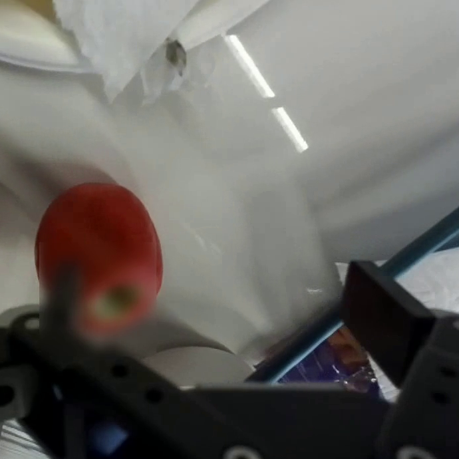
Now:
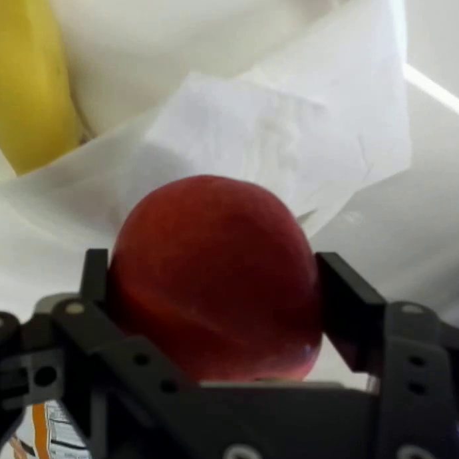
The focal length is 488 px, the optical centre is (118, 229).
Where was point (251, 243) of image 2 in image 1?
moved
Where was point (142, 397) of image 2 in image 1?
on the gripper
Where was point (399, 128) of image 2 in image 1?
out of view
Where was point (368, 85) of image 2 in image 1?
out of view
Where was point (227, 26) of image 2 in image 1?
out of view
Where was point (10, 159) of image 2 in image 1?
out of view
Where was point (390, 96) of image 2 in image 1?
out of view
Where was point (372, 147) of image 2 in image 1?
out of view
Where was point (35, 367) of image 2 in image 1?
on the gripper
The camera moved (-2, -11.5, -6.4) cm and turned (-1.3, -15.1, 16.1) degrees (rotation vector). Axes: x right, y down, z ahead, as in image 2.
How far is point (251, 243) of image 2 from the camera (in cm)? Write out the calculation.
Same point in image 1: it moved, so can't triangulate
Depth by eye: about 13.8 cm
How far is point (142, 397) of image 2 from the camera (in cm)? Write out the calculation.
Same point in image 1: it moves with the camera, so can't triangulate
Depth by eye: about 8.4 cm
